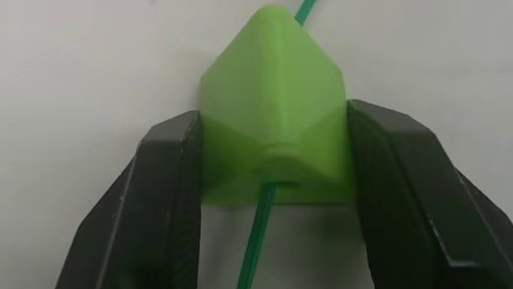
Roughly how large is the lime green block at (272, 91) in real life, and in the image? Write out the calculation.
Physical span ≈ 3.9 cm
Edges: (268, 6), (278, 204)
Span in the image = √((278 − 268)² + (204 − 6)²) = 198 px
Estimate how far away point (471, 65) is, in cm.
10.7
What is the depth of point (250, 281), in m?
0.089
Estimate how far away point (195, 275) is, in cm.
8.1
